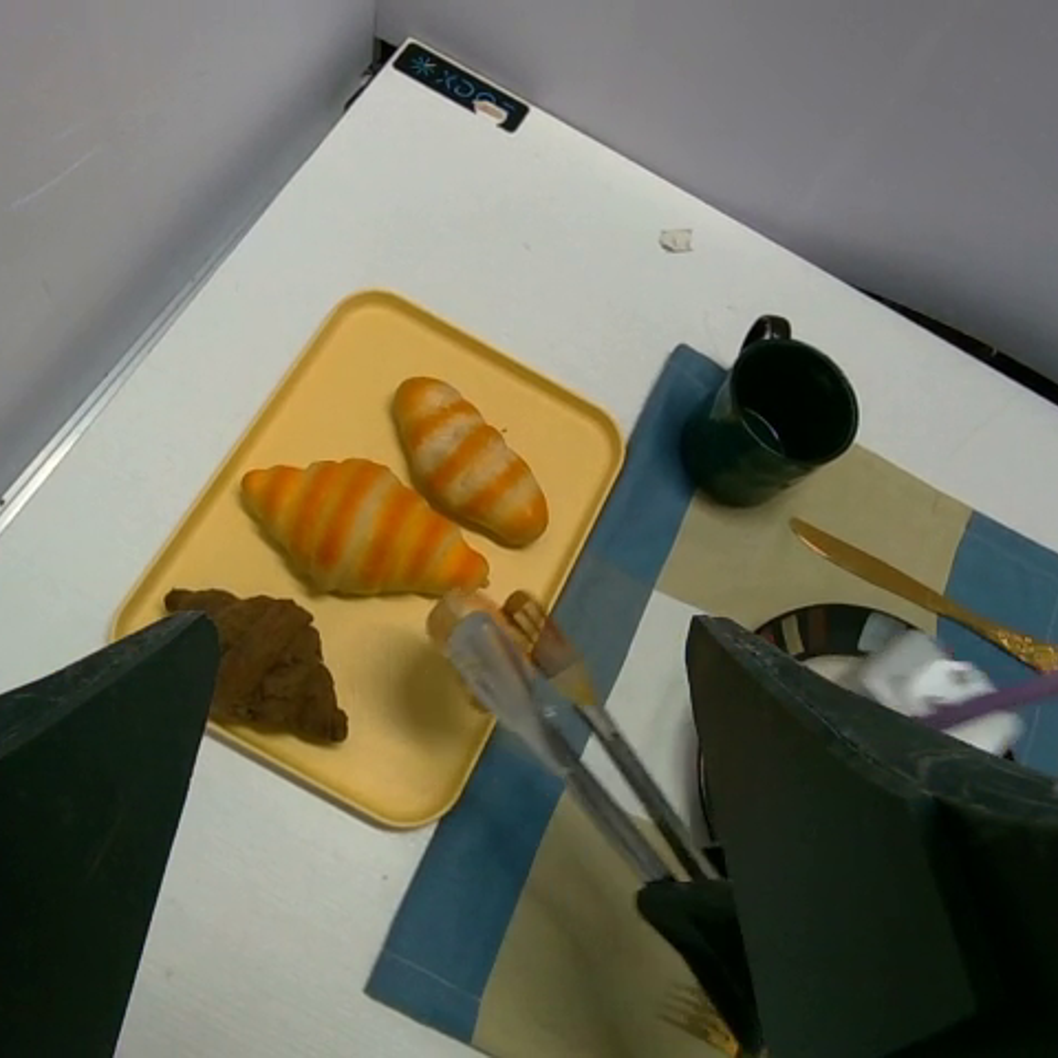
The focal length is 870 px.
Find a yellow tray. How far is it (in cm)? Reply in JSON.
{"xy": [400, 770], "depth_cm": 50.1}
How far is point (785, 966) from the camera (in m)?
0.10
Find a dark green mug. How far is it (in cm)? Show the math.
Pixel: (776, 419)
Opposite edges: (705, 493), (825, 358)
Span in the image = sqrt((825 - 705)**2 + (493 - 358)**2) = 181 px
True span ~ 11.6 cm
Distance from the camera = focal length * true span / span in the image = 870 * 11.6 / 181 = 55.8 cm
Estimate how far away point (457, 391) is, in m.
0.57
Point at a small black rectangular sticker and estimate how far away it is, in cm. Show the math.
Pixel: (415, 60)
Opposite edges: (401, 53), (520, 120)
Span in the image = sqrt((520 - 401)**2 + (120 - 53)**2) = 137 px
True span ~ 10.9 cm
Distance from the camera = focal length * true span / span in the image = 870 * 10.9 / 137 = 69.2 cm
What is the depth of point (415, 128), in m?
0.67
